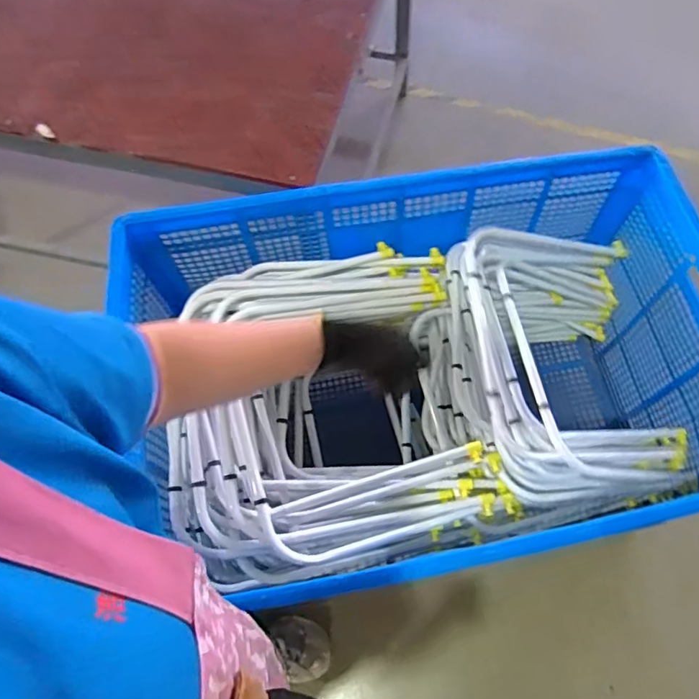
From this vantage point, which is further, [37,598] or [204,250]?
[204,250]

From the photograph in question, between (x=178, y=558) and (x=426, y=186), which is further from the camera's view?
(x=426, y=186)

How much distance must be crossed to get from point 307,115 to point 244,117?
138 mm

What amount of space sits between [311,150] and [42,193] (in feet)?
4.802

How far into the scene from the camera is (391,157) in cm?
189.5

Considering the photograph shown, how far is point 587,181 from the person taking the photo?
1044 millimetres

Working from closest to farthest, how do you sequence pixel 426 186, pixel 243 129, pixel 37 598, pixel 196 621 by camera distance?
1. pixel 37 598
2. pixel 196 621
3. pixel 426 186
4. pixel 243 129

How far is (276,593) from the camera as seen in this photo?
70.6 cm

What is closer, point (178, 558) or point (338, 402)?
point (178, 558)

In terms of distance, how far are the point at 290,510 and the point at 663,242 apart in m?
0.900

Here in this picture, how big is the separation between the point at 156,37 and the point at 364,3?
46.2 cm

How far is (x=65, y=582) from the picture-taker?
8.40 inches

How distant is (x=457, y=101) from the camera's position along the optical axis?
1.919 meters

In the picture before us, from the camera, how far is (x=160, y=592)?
240mm

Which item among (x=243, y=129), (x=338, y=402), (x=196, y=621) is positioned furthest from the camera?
(x=338, y=402)

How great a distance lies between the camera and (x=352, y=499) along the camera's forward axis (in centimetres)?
89.4

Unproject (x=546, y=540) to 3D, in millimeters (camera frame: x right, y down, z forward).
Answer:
(277, 267, 704)

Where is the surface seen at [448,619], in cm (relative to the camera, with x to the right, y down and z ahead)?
(25.5, 67.9, 128.6)

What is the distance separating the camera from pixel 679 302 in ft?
3.285

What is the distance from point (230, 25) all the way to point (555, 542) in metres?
1.209

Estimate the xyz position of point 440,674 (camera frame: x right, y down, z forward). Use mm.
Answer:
(224, 778, 1224)

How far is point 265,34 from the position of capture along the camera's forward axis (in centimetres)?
115.7

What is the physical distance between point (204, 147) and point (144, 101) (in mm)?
158
